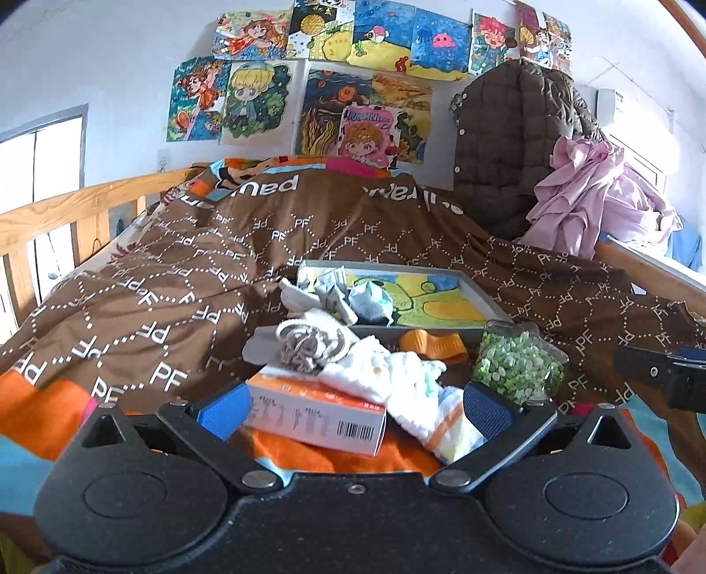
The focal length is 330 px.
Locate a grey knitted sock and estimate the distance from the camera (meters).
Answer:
(309, 344), 0.324 meters

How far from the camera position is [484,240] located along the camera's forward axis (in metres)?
0.755

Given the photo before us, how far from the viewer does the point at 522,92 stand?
0.784 meters

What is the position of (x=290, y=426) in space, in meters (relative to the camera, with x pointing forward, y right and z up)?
(0.271, -0.058, -0.106)

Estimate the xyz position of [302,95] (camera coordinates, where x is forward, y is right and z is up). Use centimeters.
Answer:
(109.2, -21.6, 81.6)

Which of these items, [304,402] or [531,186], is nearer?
[304,402]

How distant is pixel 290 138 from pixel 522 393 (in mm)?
1199

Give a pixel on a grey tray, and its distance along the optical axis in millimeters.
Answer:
[481,300], 612 millimeters

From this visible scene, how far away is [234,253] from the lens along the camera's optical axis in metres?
0.598

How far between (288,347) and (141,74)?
1.458m

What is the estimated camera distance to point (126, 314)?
0.937 feet

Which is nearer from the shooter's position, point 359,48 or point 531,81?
point 531,81

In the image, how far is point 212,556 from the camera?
0.123ft

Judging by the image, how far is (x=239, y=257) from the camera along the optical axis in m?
0.600

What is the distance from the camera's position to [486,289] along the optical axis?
67.1 centimetres

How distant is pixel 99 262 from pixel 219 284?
245 millimetres

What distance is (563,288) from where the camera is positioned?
58.2cm

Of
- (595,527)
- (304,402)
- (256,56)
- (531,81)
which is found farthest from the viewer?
(256,56)

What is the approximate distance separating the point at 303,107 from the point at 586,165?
1.015 meters

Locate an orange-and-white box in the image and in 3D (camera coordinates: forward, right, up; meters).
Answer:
[318,410], at (0.269, -0.033, -0.090)
